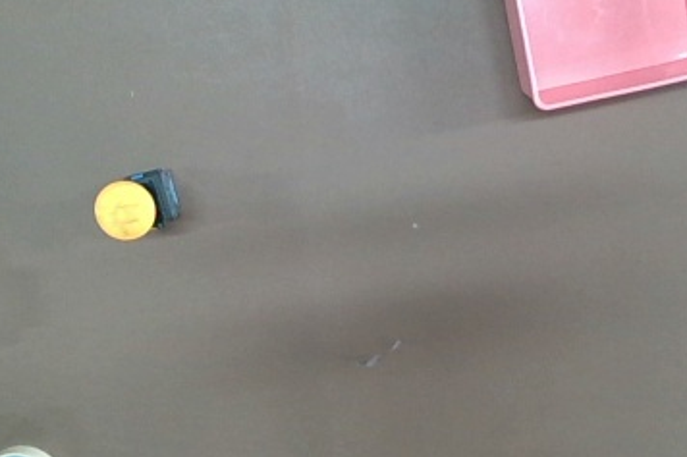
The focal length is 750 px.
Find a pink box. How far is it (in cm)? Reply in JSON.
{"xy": [626, 2], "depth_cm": 53.7}
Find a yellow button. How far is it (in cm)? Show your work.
Position in the image: (124, 203)
Edge pixels: (95, 211), (155, 211)
Span in the image = 155 − 95 = 60 px
Real span ≈ 3.8 cm
Distance = focal length × real span / span in the image = 750 × 3.8 / 60 = 47.5 cm
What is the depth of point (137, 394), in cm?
58.2
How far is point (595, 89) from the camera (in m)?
0.514
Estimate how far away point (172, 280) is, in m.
0.568
